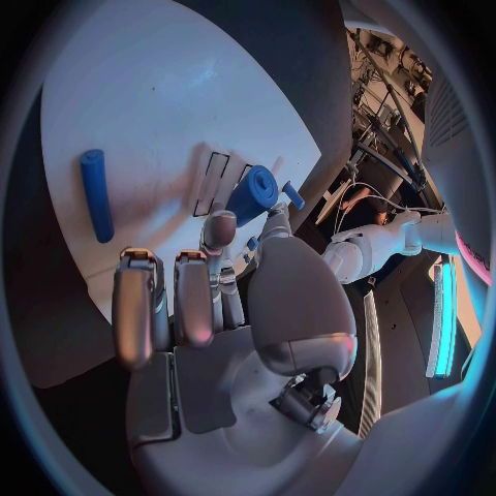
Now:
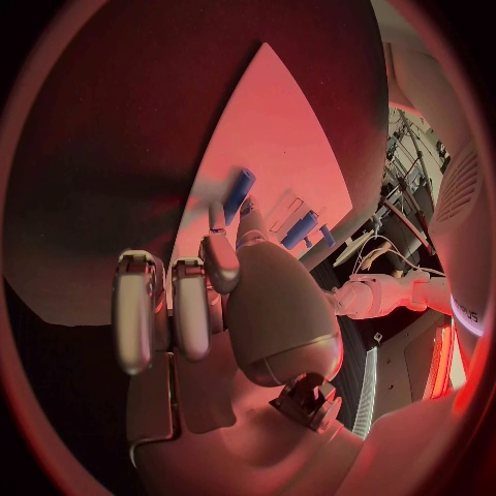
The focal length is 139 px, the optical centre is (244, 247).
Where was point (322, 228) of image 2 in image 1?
[286, 188]
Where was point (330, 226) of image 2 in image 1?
[297, 184]
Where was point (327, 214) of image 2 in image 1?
[285, 167]
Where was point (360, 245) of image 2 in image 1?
[338, 197]
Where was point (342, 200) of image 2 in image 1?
[305, 146]
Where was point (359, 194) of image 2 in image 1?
[326, 136]
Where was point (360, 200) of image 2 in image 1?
[329, 145]
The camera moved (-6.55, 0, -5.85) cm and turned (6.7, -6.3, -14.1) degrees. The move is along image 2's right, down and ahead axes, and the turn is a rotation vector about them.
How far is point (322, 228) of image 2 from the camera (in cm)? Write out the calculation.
Match in image 1: (286, 188)
Lens distortion: too large to triangulate
Depth by eye ~ 28.6 cm
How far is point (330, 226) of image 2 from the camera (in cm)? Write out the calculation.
Match in image 1: (297, 184)
Lens distortion: too large to triangulate
Depth by eye ~ 33.7 cm
